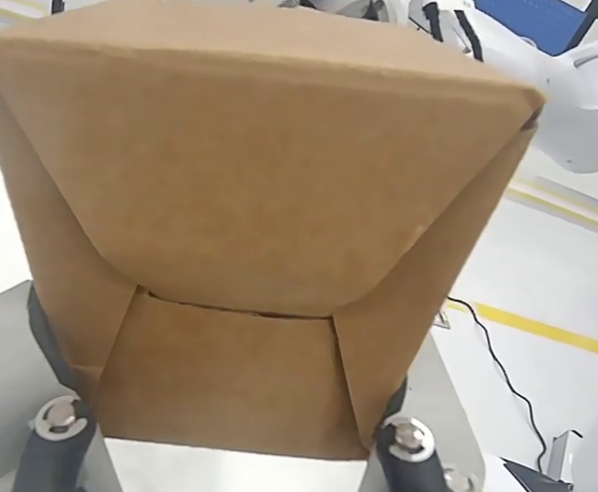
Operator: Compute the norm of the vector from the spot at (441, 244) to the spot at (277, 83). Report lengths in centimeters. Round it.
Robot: 4 cm.
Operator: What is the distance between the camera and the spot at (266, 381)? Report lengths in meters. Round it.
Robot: 0.10 m.
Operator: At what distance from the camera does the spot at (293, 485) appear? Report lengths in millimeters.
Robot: 365 mm.
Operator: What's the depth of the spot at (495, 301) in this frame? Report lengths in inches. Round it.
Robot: 85 in.
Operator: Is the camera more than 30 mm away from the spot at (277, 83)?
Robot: Yes.
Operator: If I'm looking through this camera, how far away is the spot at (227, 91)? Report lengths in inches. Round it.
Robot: 3 in.
